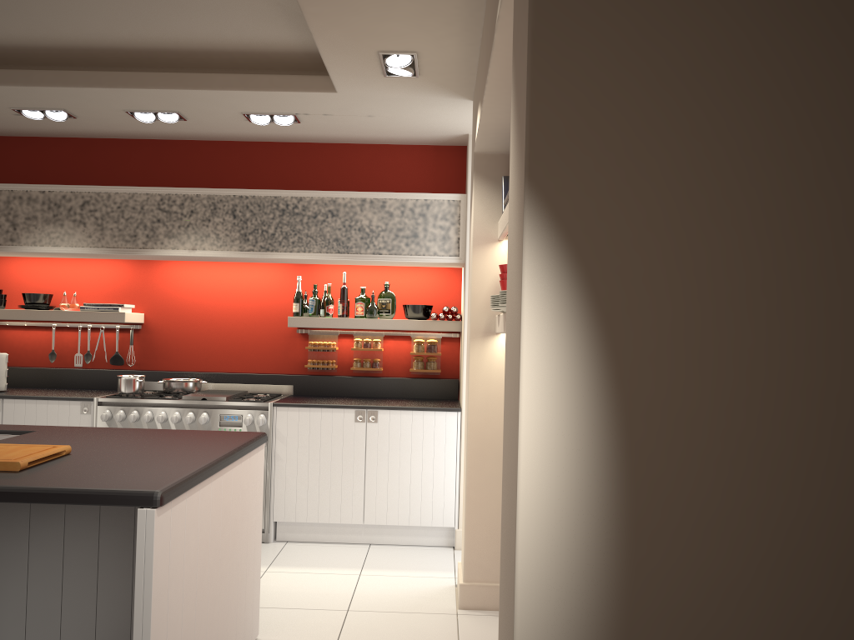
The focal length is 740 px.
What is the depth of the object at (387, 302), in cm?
601.5
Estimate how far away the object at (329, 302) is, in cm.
600.4
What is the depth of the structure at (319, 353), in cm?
609.3
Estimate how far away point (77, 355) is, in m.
6.172
